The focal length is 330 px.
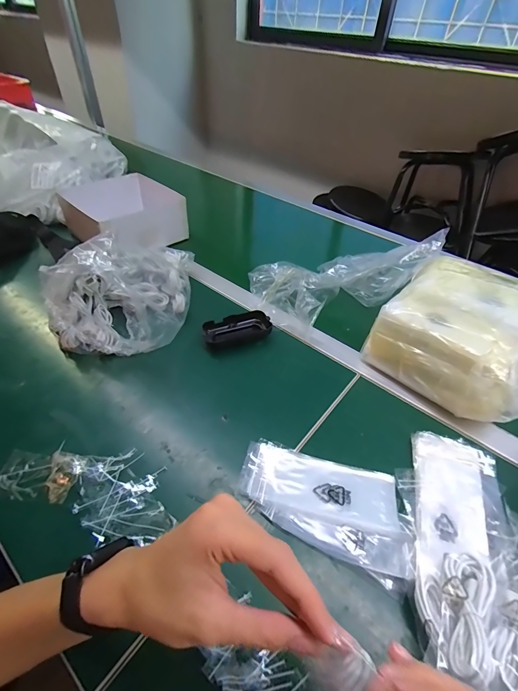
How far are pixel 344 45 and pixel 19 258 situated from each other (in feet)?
5.864

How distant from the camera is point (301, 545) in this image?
1.123 ft

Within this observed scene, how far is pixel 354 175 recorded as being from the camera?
7.412 ft

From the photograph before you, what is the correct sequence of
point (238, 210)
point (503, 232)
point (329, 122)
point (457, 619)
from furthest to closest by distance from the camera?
point (238, 210), point (329, 122), point (503, 232), point (457, 619)

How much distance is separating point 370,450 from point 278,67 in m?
2.240

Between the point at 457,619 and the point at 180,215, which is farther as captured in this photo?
the point at 180,215

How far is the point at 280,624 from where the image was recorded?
178 mm

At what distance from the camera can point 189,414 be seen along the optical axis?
450 mm

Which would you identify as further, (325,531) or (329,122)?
(329,122)

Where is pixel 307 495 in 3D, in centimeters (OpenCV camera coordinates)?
(5.4, 17.0, 37.3)

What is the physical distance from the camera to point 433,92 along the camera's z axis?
1.879 metres

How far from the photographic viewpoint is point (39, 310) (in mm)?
586

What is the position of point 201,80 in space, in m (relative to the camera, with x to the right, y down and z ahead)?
(-0.313, -1.434, 1.788)

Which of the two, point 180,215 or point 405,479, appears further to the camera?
point 180,215

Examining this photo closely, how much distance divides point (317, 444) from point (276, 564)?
256mm

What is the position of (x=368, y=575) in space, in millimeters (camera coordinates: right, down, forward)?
(108, 227, 325)

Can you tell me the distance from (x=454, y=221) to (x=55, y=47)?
7.139 feet

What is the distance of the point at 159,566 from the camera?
193mm

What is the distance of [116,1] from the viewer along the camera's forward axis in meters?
1.339

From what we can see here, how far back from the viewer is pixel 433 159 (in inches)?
47.78

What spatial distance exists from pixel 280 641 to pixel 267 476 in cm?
21.4

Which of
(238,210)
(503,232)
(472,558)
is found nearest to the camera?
(472,558)

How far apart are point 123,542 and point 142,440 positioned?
170 millimetres
